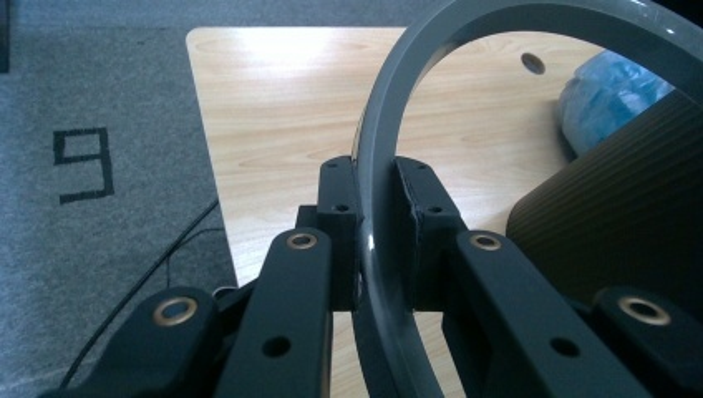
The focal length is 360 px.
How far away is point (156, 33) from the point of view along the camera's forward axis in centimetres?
118.4

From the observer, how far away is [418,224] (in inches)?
3.19

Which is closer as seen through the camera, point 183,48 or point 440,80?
point 440,80

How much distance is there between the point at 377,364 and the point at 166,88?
1.24 meters

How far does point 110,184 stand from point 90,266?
0.715 feet

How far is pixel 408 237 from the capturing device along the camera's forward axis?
8.6 centimetres

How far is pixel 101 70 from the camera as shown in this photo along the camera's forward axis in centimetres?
107.2

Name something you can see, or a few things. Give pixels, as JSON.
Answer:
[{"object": "ring", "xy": [377, 191]}]

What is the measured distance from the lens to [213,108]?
1.325 feet

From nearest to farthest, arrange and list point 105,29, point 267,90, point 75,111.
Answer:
point 267,90
point 75,111
point 105,29

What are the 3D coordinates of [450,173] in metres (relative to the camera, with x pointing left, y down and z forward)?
(-0.126, -0.033, 0.461)

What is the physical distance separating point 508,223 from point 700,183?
21.1 cm

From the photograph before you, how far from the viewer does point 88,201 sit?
912mm

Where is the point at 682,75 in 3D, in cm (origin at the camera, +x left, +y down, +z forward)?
(-15.1, -5.6, 16.3)

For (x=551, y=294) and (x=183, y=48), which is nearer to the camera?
(x=551, y=294)

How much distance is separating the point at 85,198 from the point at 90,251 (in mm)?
145

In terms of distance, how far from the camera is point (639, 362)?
0.06 meters

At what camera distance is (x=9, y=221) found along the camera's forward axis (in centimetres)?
84.5
